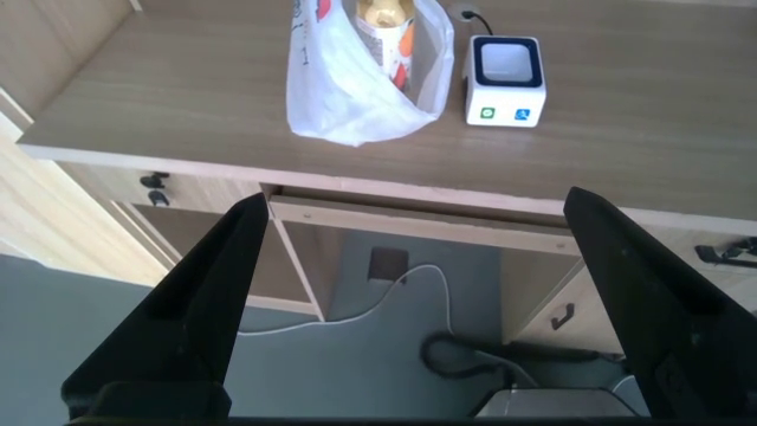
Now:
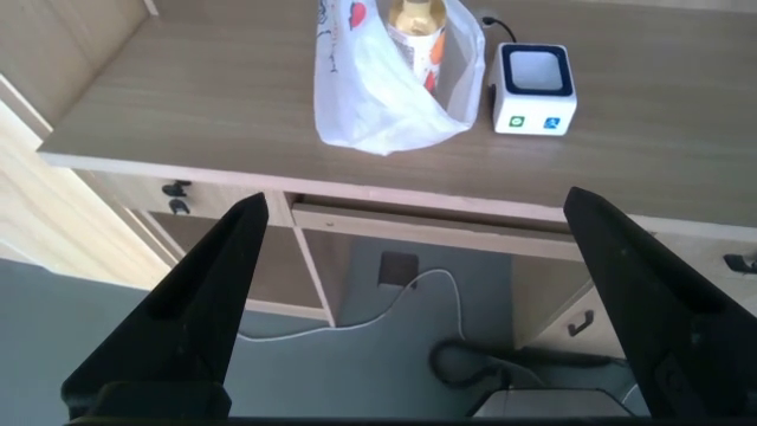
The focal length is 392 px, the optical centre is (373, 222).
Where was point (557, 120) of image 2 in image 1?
[527, 111]
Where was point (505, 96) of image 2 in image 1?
[475, 87]
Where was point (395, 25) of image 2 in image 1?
[365, 18]
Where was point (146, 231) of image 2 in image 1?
[132, 224]
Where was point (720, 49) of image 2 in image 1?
[698, 42]
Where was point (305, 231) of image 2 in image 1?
[285, 223]
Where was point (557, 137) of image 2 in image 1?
[528, 129]
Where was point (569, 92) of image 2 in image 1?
[538, 84]
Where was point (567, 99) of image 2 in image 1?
[536, 91]
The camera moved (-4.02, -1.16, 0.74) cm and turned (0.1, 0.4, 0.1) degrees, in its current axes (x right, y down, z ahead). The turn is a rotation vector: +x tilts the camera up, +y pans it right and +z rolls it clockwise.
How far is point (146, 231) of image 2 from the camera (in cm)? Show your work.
Match in image 1: (132, 224)
Lens distortion: small
Corrected for the turn = (132, 224) rotated by (-0.1, -0.4, -0.1) degrees = (128, 225)
Parallax in x = 128 − 146 = -18 px
Pixels from centre = 128 − 373 = -245 px
Depth = (focal length × move right − pixels from centre × move ahead) ÷ parallax = (392 × (-4.02) − (-245) × 0.74) ÷ (-18) = (-1575.84 − (-181.3)) ÷ (-18) = -1394.54 ÷ (-18) = 77.5 cm
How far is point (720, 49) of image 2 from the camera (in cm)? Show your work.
Match in image 1: (698, 42)
Lens distortion: too large to triangulate
Depth by eye ≈ 64.1 cm
